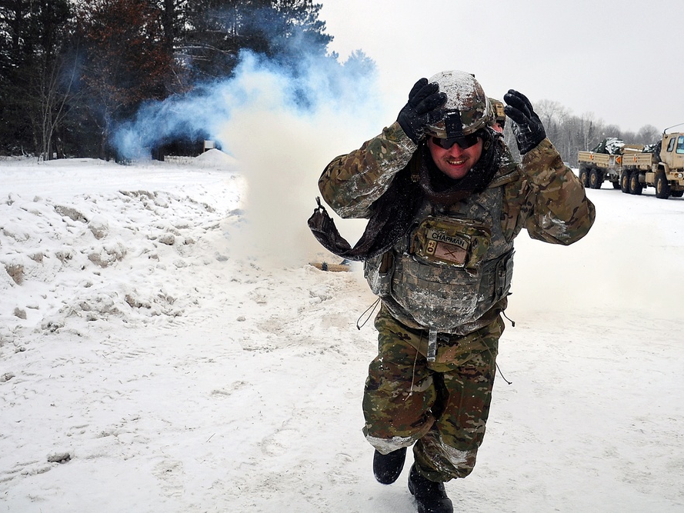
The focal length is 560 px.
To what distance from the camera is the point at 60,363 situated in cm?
417

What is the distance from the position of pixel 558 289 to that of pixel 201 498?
5.09 meters

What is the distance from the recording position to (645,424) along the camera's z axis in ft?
11.5

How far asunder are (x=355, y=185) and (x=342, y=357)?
99.6 inches

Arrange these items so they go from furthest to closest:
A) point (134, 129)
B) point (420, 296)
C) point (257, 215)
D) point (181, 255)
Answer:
point (134, 129) > point (257, 215) > point (181, 255) > point (420, 296)

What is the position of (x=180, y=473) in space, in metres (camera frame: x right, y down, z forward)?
(-0.83, 1.12, 2.90)

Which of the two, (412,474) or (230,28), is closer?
(412,474)

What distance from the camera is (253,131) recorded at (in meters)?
10.8

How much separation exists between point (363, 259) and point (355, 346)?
7.99ft

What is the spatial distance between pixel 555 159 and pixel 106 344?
3819 millimetres

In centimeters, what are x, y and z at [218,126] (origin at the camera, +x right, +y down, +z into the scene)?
(-327, -346, 1496)

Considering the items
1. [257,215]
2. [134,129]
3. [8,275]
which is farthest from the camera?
[134,129]

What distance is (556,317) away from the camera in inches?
229

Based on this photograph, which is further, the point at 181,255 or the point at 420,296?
the point at 181,255

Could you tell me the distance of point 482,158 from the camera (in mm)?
2398

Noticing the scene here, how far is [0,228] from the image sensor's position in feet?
19.4

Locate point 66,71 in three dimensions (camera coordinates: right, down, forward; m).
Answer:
(-9.42, -6.32, 19.33)

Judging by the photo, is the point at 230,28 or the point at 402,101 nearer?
the point at 402,101

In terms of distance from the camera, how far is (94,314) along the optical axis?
4.95m

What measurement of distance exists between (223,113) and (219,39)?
5868mm

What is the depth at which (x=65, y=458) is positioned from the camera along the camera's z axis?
3.02 meters

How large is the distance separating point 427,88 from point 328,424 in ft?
7.15

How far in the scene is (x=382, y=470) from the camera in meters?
2.74
